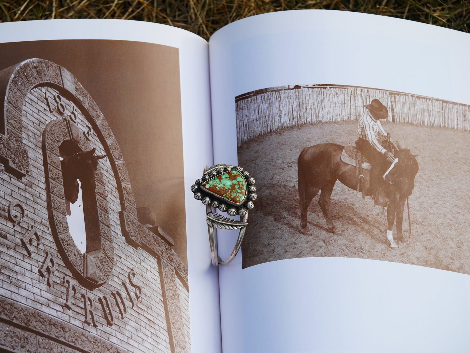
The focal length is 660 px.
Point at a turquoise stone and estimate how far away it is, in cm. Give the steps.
Pixel: (228, 186)
Edges: (202, 183), (246, 190)
Apparent span = sqrt((246 - 202)^2 + (190 - 183)^2) = 45 px
Physical span ≈ 3.2 cm
Depth = focal length * physical span / apparent span = 660 * 3.2 / 45 = 46.9 cm
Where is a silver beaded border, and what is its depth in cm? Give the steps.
Pixel: (221, 200)
Edges: (194, 182), (255, 199)
Apparent span = sqrt((255 - 194)^2 + (199 - 182)^2) = 63 px
Physical span ≈ 4.7 cm
Depth = focal length * physical span / apparent span = 660 * 4.7 / 63 = 49.2 cm
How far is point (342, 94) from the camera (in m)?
0.518
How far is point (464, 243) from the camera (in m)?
0.508
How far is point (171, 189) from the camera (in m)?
0.509
